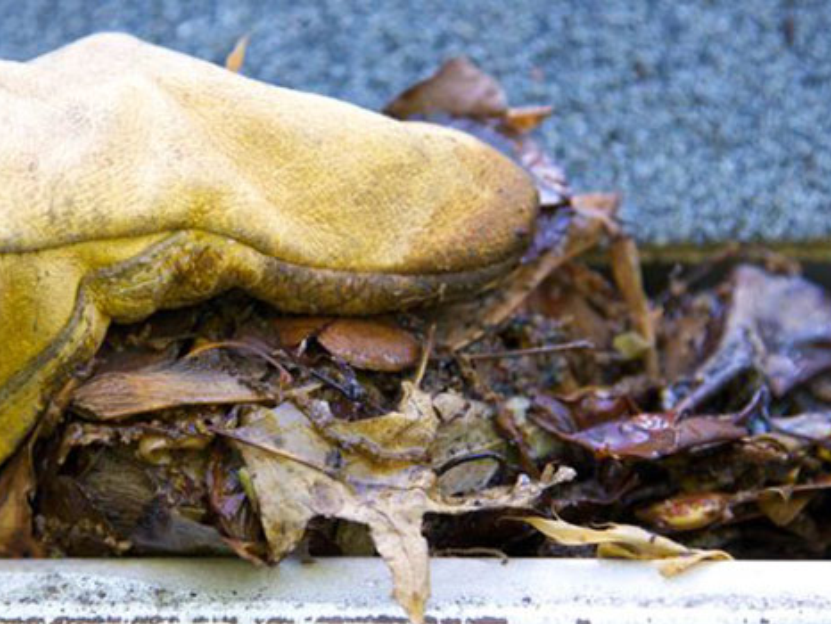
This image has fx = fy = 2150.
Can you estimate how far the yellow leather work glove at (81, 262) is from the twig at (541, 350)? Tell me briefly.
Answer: About 12.2 centimetres.
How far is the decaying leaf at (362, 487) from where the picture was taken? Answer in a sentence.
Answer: The decaying leaf at (362, 487) sits about 49.5 centimetres away.
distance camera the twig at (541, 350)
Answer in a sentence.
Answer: That's 53.6 centimetres.
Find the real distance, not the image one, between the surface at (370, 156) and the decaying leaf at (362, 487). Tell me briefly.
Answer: About 7.9 centimetres, straight-line.
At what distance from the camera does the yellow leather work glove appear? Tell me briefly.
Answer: About 48.4 centimetres from the camera.
